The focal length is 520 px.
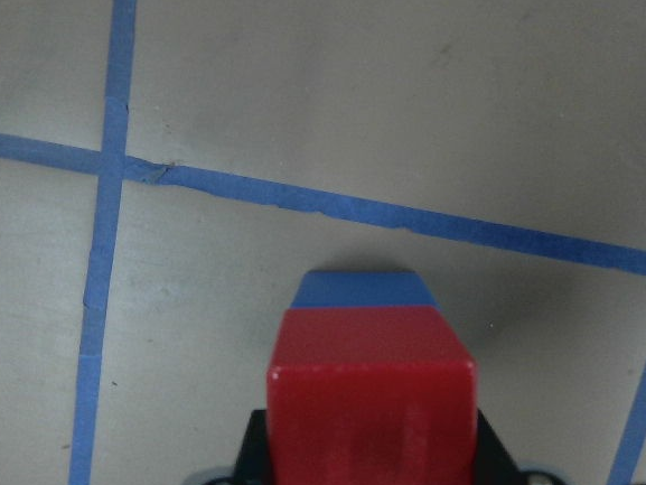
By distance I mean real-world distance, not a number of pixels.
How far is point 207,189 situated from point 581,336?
0.17 m

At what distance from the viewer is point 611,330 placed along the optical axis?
0.703 feet

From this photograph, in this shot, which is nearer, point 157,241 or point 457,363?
point 457,363

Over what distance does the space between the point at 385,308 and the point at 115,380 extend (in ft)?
0.44

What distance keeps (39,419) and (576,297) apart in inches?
9.49

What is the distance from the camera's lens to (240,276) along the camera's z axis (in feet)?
0.72

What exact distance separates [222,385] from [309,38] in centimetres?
14.9

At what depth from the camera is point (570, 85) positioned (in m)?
0.20

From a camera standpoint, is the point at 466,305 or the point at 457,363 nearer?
the point at 457,363

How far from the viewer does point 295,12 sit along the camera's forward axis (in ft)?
0.66

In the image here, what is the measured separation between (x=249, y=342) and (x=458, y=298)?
0.297 ft

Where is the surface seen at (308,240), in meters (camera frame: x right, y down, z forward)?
(-0.006, -0.001, 0.215)

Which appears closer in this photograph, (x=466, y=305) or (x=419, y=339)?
(x=419, y=339)

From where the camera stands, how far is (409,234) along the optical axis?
212 millimetres

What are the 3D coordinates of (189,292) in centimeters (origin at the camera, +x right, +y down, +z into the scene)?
(-5.7, 2.1, 22.2)

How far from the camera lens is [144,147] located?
0.695ft

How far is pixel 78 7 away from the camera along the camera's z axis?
204mm

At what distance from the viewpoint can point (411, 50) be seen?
200 mm

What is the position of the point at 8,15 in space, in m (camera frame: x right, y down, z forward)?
(-0.124, -0.090, 0.206)

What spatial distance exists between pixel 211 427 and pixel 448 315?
0.12 meters

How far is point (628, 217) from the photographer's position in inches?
8.12
